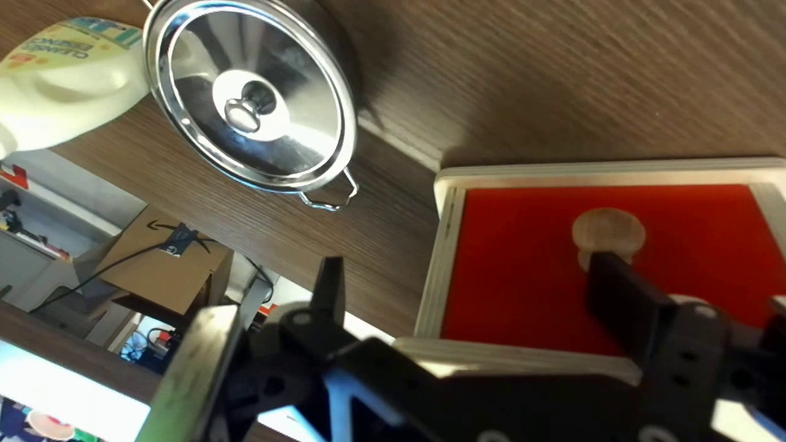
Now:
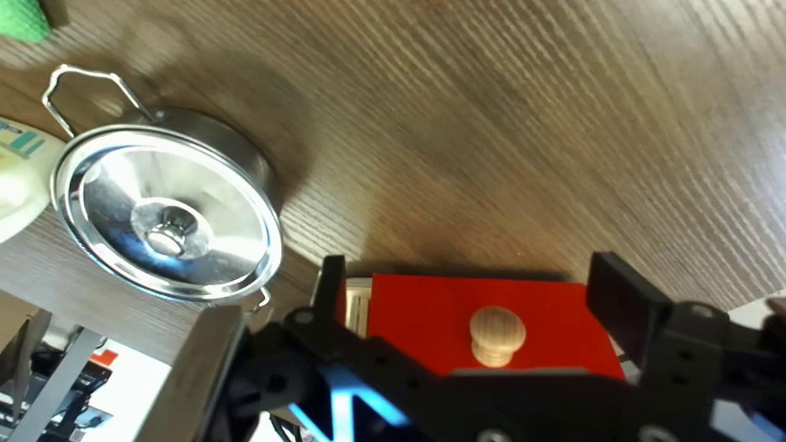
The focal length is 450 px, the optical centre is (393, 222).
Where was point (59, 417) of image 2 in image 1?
hidden
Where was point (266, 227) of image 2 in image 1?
[335, 94]
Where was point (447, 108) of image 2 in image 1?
out of view
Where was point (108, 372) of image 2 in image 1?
hidden
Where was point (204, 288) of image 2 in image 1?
[291, 177]
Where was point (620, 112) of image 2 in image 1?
out of view
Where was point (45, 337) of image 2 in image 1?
[227, 292]
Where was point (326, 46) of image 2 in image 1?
out of view
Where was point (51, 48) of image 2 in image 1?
out of view
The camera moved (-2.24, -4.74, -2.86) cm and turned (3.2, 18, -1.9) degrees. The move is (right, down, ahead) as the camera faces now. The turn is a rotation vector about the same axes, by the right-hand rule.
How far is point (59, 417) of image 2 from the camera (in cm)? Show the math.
Match in image 1: hidden, so can't triangulate
Depth by eye ≈ 160.5 cm
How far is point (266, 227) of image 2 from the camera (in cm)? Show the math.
Match in image 1: (335, 94)
Lens distortion: small
With the camera's turn undone = (335, 94) rotated by (-3.2, -18, 1.9) degrees = (186, 106)
Disparity in y = 106 − 227 = -121 px
Pixels from centre = 106 − 222 = -116 px
Depth = (focal length × move down − pixels from centre × move ahead) ÷ disparity = (450 × (-4.74) − (-116) × (-2.86)) ÷ (-121) = (-2133 − 331.76) ÷ (-121) = -2464.76 ÷ (-121) = 20.4 cm
